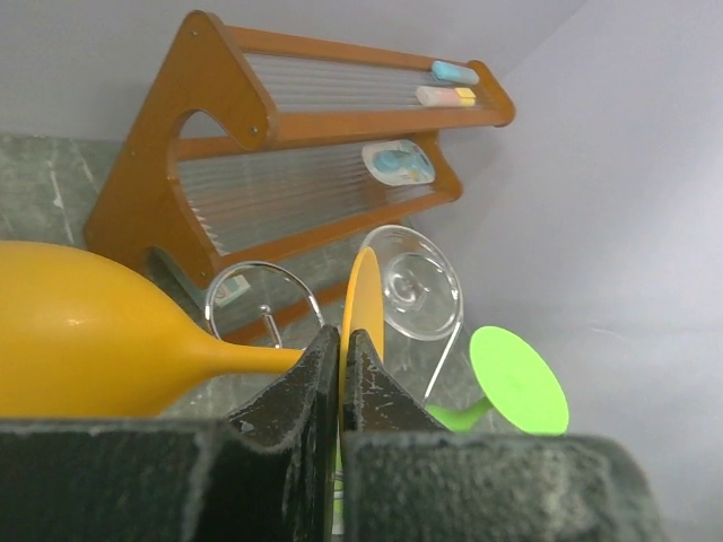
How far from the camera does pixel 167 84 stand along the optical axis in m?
0.371

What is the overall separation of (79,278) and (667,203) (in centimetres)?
78.3

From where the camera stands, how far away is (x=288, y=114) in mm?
360

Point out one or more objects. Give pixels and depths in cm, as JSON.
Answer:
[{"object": "bowl", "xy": [2, 328], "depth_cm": 13.1}]

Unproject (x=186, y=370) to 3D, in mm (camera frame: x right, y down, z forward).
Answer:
(-55, 32, 155)

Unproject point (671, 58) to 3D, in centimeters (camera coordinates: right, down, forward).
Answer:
(44.7, -30.7, 69.1)

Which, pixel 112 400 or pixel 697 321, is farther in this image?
pixel 697 321

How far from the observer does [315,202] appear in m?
0.556

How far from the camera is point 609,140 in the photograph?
75.5 centimetres

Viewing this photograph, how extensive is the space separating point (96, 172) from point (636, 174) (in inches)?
29.48

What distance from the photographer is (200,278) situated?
0.415 metres

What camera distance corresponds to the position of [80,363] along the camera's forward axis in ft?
0.459

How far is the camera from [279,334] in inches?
24.53

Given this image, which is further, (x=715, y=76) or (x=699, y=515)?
(x=699, y=515)

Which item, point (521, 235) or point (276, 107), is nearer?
point (276, 107)

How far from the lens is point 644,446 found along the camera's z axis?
0.755 meters

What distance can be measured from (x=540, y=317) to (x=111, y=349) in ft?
2.657

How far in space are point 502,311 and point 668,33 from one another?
499mm
